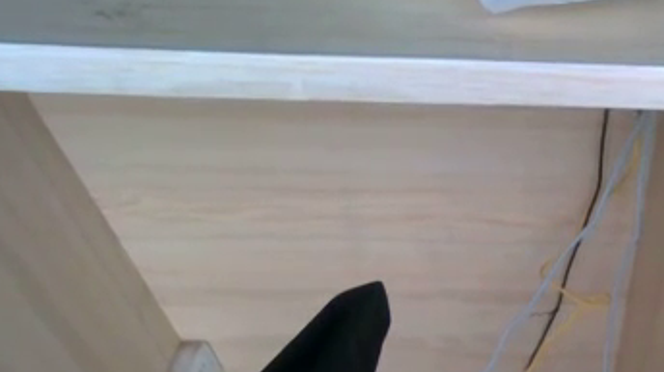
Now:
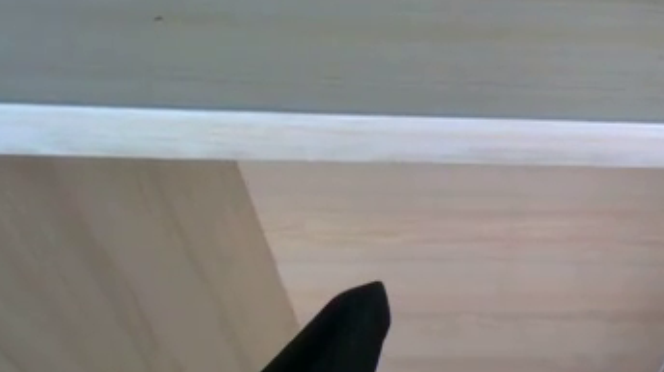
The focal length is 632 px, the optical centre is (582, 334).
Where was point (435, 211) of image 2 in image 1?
[264, 188]
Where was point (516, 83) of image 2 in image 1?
out of view
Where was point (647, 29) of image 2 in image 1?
out of view
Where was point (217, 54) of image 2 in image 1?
out of view
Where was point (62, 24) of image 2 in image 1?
out of view
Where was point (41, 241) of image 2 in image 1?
out of view
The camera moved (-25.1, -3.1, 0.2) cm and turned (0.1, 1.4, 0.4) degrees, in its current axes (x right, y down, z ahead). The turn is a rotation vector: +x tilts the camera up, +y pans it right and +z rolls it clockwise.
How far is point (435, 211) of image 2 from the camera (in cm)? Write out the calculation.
In image 1: (264, 188)
Lens distortion: small
Without the rotation = (264, 188) rotated by (-0.1, -1.4, -0.4) degrees = (244, 190)
Shift in x = 244 - 435 = -191 px
Pixels from centre = 244 - 582 = -338 px
Depth = (focal length * move right - pixels from centre * move ahead) / shift = (632 * (-25.1) - (-338) * 0.2) / (-191) = (-15863.2 - (-67.6)) / (-191) = -15795.6 / (-191) = 82.7 cm
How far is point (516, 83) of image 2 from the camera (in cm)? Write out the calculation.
In image 1: out of view, so can't triangulate
Depth ~ 22.5 cm
